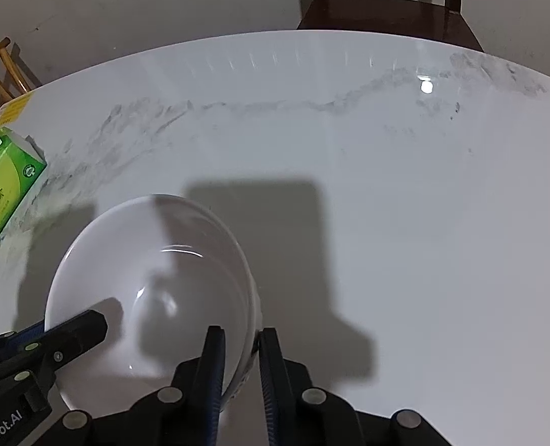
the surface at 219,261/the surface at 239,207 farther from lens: The surface at 239,207.
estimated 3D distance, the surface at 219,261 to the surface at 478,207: 0.162 meters.
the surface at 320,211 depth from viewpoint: 0.188 meters.
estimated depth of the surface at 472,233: 0.162 meters.
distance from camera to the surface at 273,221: 0.191 meters.
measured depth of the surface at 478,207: 0.167 meters.
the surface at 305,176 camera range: 0.201 meters.
